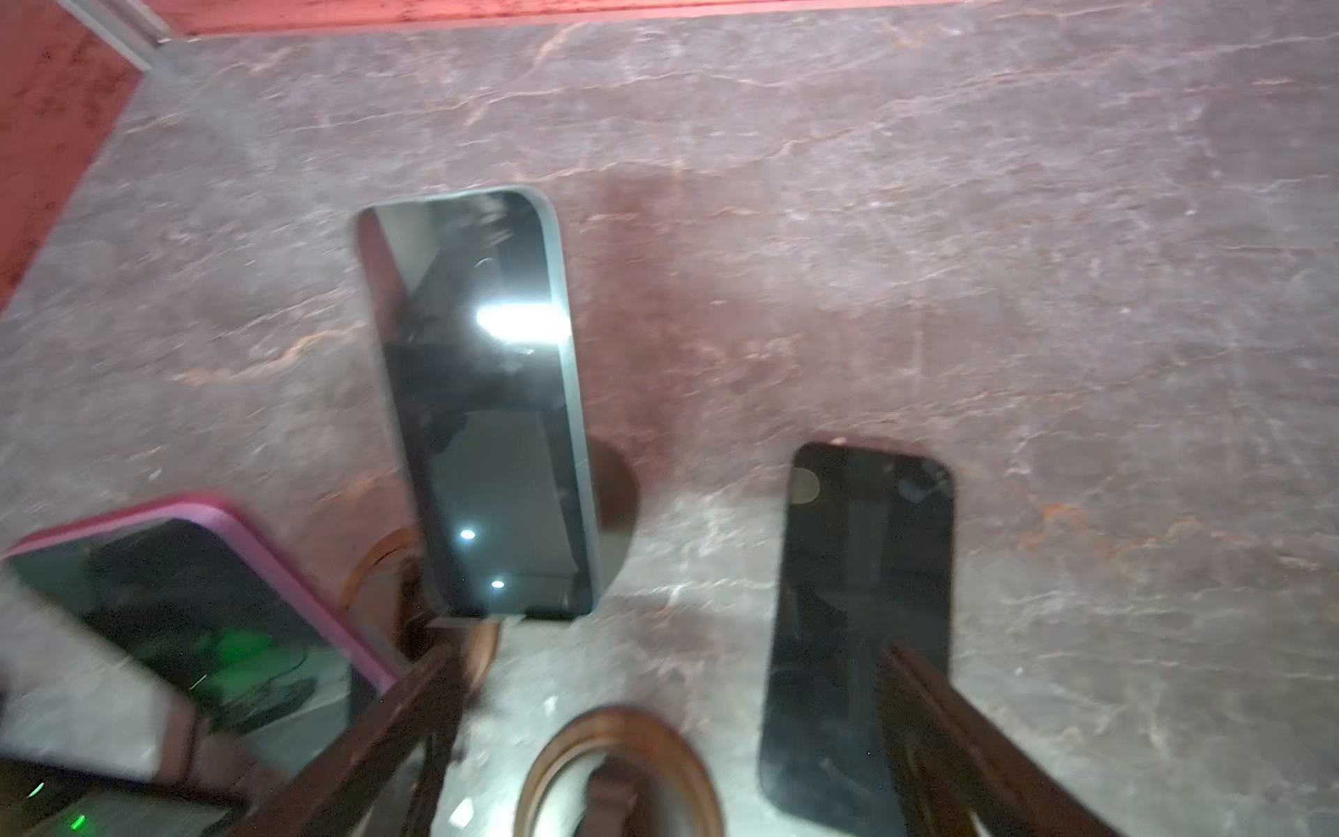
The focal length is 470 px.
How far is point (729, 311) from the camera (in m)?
0.267
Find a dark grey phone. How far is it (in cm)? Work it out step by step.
Position in the image: (462, 257)
Edges: (453, 196), (512, 613)
Span in the image = sqrt((512 - 453)^2 + (613 - 196)^2) = 421 px
True span: about 14.3 cm
Depth = focal length * true span / span in the image = 470 * 14.3 / 421 = 16.0 cm
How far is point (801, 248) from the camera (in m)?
0.270
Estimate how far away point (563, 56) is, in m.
0.352
